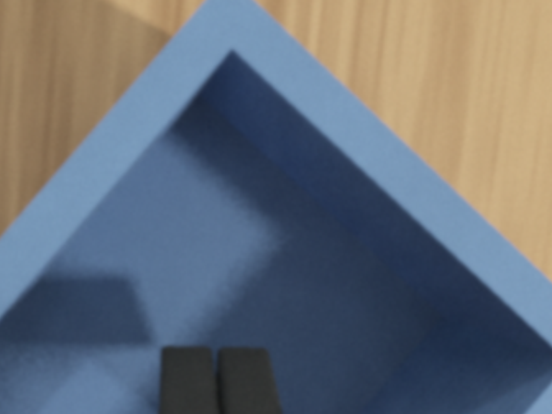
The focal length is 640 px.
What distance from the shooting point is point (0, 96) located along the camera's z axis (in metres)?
0.13

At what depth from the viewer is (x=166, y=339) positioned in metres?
0.14

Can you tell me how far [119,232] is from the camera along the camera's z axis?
13.4 cm

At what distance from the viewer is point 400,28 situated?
0.496ft

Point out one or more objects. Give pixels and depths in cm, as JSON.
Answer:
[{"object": "tray", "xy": [71, 373], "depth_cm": 13.1}]

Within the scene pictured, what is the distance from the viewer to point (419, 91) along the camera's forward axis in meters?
0.15

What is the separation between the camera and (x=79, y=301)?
13.2 cm

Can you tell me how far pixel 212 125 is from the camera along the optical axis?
13.8 cm
